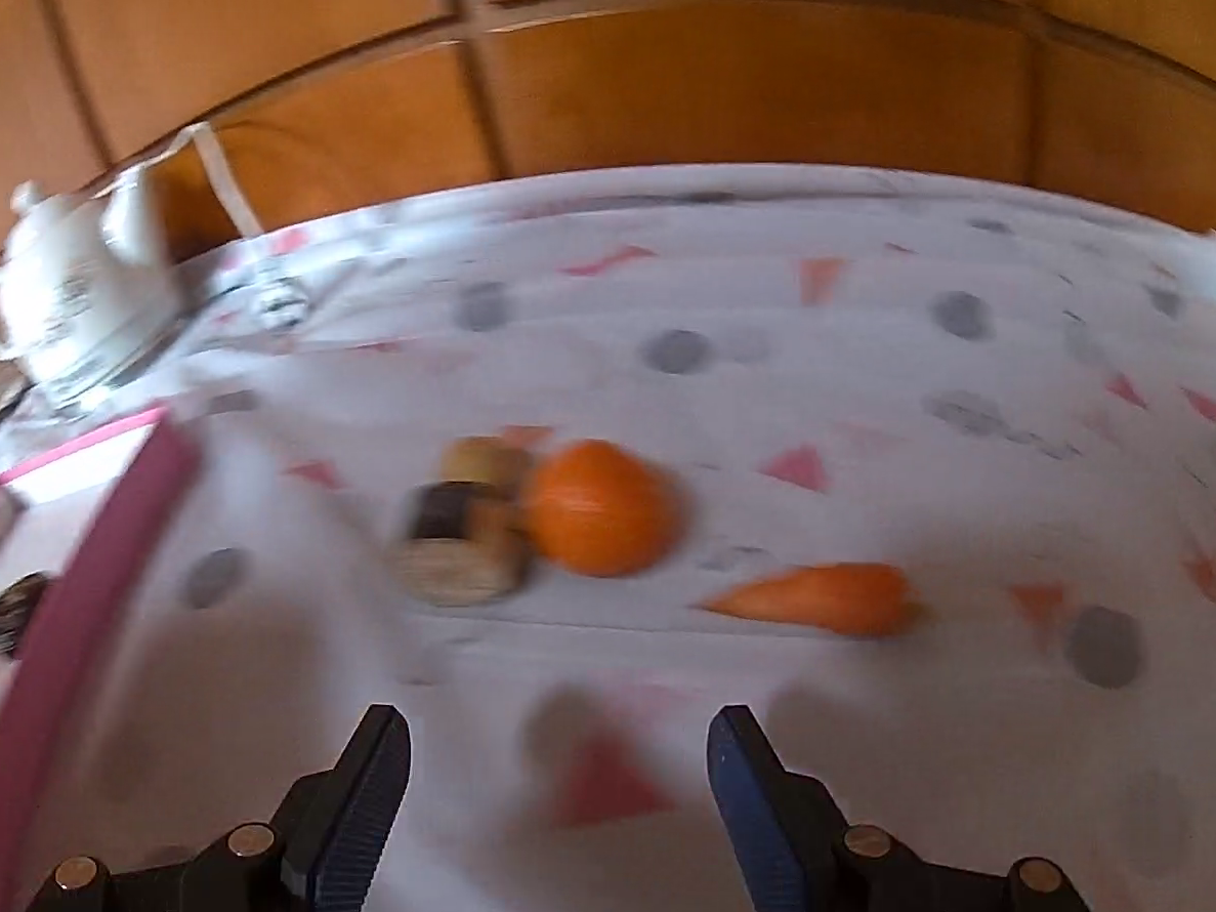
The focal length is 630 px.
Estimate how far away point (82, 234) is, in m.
0.32
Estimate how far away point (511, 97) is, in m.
0.35
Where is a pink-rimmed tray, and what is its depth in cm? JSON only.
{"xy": [72, 513], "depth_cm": 27.3}
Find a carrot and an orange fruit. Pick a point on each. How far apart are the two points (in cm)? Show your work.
Carrot: at (840, 597), depth ≈ 14.6 cm
Orange fruit: at (601, 513), depth ≈ 16.7 cm
Difference in the image plane ≈ 6.3 cm
Depth difference = 16.7 − 14.6 = 2.1 cm
Straight-line distance = √(difference in the image plane² + depth difference²) = √(6.3² + 2.1²) = 6.6 cm
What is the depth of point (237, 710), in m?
0.17
